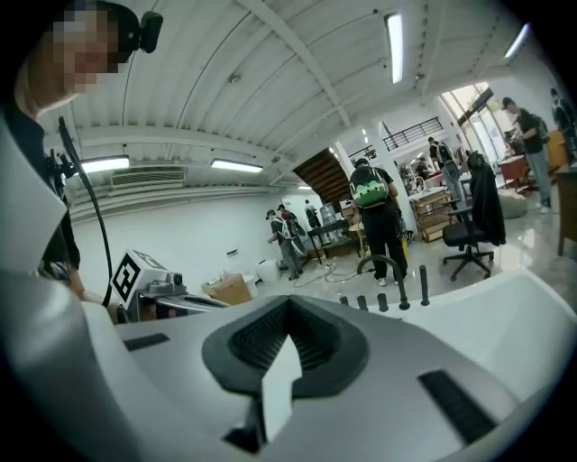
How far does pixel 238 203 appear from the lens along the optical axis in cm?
281.2

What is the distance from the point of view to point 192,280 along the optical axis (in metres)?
1.768

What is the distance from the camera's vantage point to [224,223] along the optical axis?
2.454 m

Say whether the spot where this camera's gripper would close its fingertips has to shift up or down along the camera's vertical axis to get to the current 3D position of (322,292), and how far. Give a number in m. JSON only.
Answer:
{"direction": "down", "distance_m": 0.654}

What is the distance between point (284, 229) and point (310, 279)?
0.920 m

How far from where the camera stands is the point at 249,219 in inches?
114.35

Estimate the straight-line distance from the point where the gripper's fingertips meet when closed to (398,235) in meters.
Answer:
1.219

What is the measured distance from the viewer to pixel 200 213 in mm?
2163

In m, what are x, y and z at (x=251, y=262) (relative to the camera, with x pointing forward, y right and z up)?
(2.634, -0.781, -0.630)

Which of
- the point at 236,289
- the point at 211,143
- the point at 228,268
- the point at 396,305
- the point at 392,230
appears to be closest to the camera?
the point at 396,305

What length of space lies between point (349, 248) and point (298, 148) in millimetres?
2023

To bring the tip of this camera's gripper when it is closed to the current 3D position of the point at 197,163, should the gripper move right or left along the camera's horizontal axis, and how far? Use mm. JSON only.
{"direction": "left", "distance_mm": 1219}

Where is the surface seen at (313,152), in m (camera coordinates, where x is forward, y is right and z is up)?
(2.206, 0.416, 1.387)

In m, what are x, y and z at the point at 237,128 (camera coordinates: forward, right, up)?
(1.311, -0.613, 1.197)

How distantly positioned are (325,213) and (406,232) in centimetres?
182.4

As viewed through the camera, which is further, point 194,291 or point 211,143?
point 194,291

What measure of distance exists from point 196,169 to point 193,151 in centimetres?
43.2

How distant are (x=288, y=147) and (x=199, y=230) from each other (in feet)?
6.895

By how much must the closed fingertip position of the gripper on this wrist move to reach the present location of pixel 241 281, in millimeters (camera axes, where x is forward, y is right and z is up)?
(1602, -651, -637)

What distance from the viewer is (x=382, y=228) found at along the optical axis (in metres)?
0.965

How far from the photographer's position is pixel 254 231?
2.920 m

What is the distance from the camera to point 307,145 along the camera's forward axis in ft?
7.120

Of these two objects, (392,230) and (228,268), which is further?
(228,268)

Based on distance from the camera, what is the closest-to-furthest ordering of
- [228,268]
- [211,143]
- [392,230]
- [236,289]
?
[392,230] < [211,143] < [236,289] < [228,268]

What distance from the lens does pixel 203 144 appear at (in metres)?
1.174

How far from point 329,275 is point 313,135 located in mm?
2231
